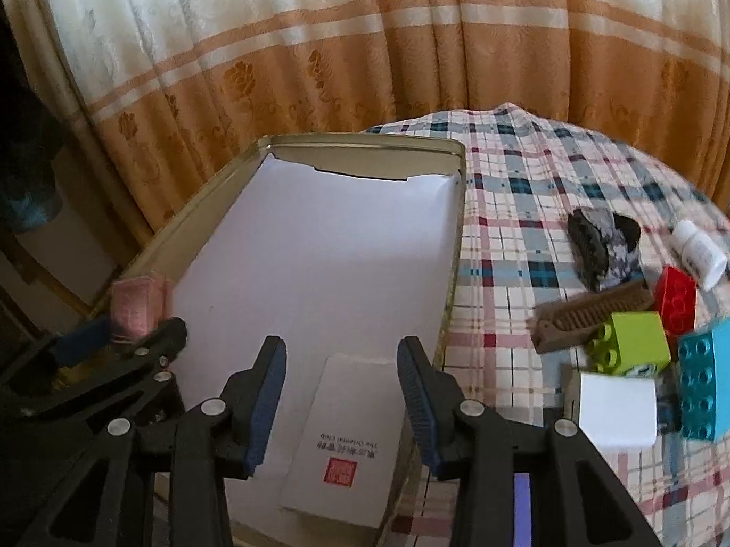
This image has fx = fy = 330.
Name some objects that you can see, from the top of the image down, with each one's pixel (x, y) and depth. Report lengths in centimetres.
brown toy block: [562, 324], 15.0 cm
white box: [342, 468], 10.6 cm

